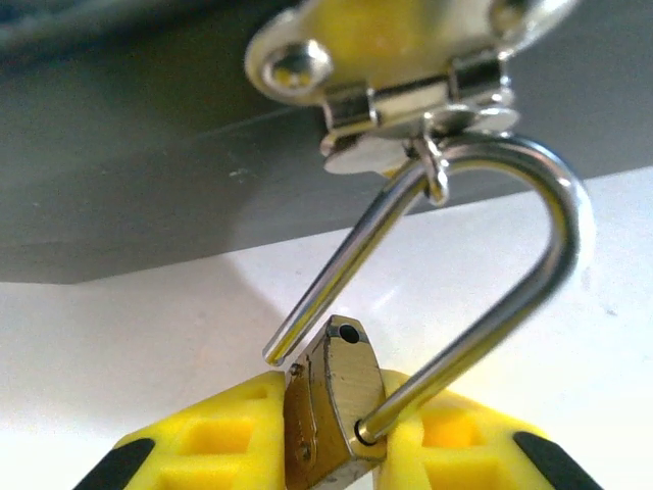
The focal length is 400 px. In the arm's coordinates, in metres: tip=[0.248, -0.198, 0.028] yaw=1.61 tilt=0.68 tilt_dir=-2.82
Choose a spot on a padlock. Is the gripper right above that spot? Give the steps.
Padlock: at (335, 393)
Going straight down, the gripper lands at: (334, 391)
Gap right in the image ≈ 0.005 m
Gap up in the image ≈ 0.004 m
Image right, in the arm's axes = (cos(yaw), sin(yaw)) = (cos(1.61), sin(1.61)) = (-0.039, 0.999)
Image up, in the arm's axes = (-sin(yaw), cos(yaw)) = (-0.999, -0.039)
Move = gap right × image right + gap up × image up = 0.005 × (-0.039, 0.999) + 0.004 × (-0.999, -0.039) = (-0.004, 0.005) m
New position = tip + move = (0.248, -0.198) + (-0.004, 0.005) = (0.244, -0.193) m
Length of the move = √((-0.004)² + 0.005²) = 0.006 m
Lined up (within 0.02 m)? 0.006 < 0.02, so yes
